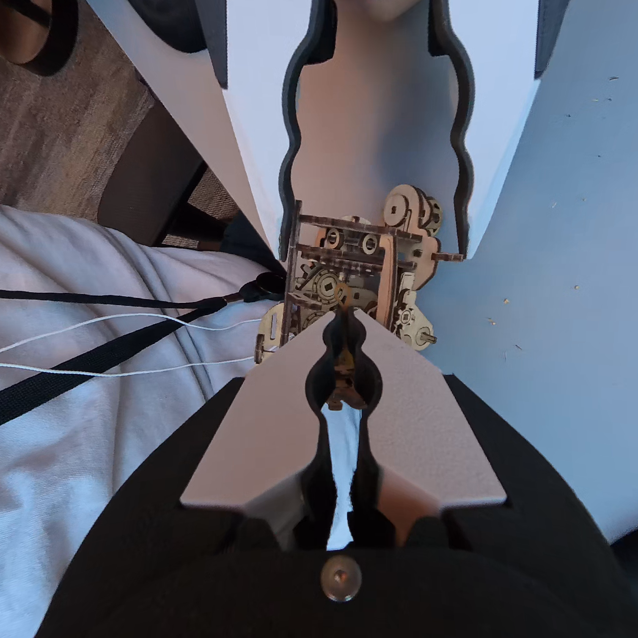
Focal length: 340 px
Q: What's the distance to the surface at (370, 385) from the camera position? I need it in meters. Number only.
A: 0.096
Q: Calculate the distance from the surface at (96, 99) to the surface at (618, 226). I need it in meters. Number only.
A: 1.660
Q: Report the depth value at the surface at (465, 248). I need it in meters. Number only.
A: 0.142
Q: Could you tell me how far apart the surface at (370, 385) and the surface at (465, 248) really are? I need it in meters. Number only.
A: 0.083
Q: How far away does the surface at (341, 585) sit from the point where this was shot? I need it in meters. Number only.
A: 0.051
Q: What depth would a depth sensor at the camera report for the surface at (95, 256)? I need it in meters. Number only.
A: 0.281
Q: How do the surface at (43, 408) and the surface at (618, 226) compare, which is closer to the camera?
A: surface at (618, 226)
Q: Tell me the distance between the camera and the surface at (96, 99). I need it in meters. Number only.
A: 1.333
